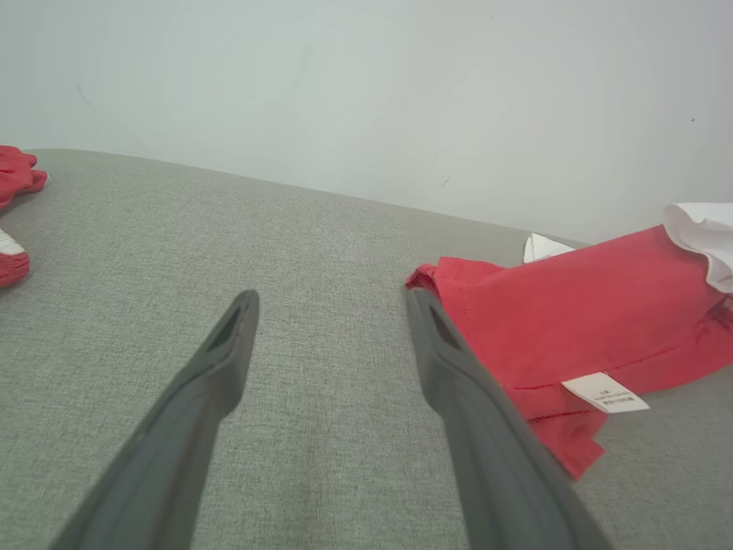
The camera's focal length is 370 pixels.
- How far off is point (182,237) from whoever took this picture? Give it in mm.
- 274 millimeters
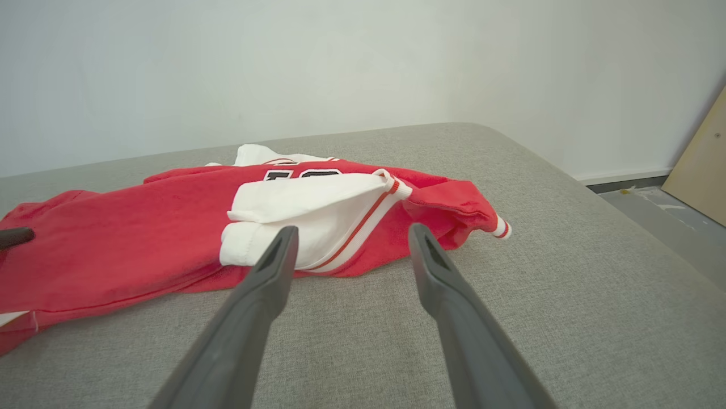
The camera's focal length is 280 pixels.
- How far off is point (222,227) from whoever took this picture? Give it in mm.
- 213 millimeters
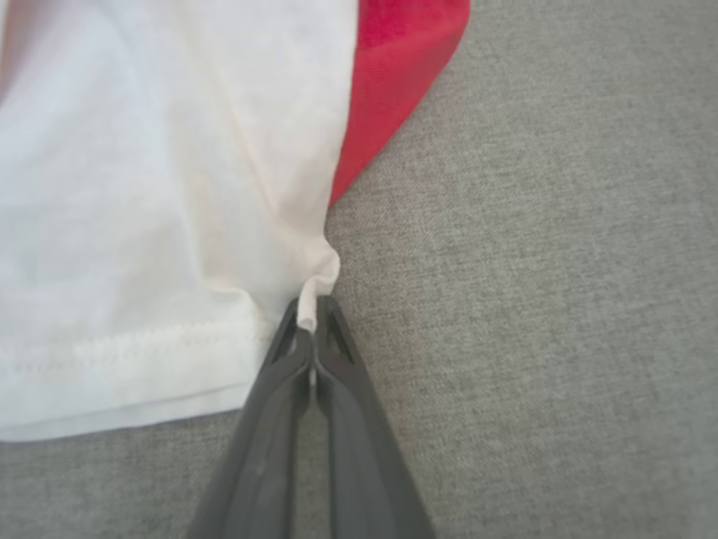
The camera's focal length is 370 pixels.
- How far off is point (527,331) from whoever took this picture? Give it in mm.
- 100 millimeters
